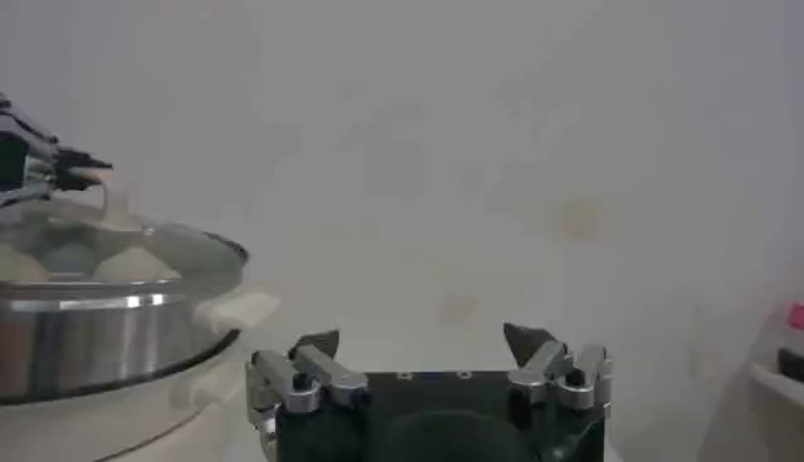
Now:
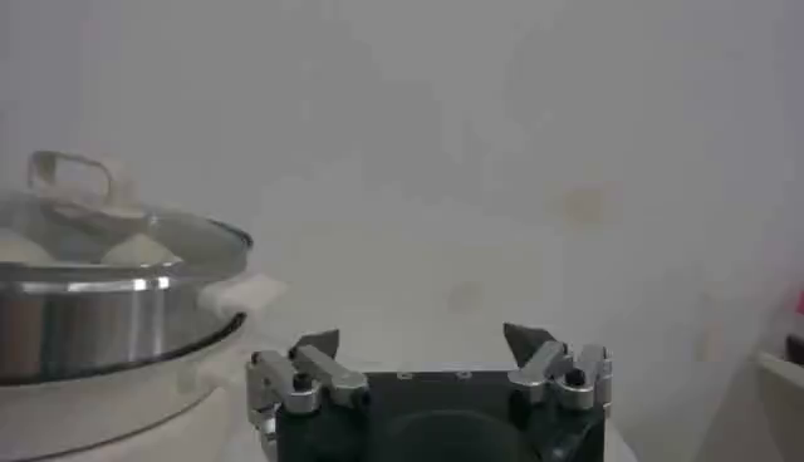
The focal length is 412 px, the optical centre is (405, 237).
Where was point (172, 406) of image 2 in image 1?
[165, 423]
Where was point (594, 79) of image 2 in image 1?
[588, 94]
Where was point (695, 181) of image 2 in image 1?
[687, 195]
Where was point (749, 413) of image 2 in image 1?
[742, 426]
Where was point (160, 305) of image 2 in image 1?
[154, 322]
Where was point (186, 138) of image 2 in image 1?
[182, 149]
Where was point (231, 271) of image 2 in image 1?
[226, 287]
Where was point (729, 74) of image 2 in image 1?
[719, 91]
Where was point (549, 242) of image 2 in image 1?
[544, 255]
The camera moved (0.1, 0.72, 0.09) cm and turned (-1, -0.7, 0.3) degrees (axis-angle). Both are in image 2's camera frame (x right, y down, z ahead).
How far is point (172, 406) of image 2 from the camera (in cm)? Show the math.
In image 1: (165, 423)
Lens distortion: small
Corrected for the turn = (165, 423) rotated by (1, 0.7, -0.3) degrees = (174, 414)
Parallax in y = 414 - 406 = 8 px, too small to triangulate
Depth by eye ≈ 31.2 cm
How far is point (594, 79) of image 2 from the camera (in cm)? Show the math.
In image 1: (588, 94)
Lens distortion: small
Corrected for the turn = (588, 94) rotated by (1, 0.7, -0.3) degrees = (594, 84)
Parallax in y = 84 - 79 = 5 px, too small to triangulate
Depth by eye ≈ 58.7 cm
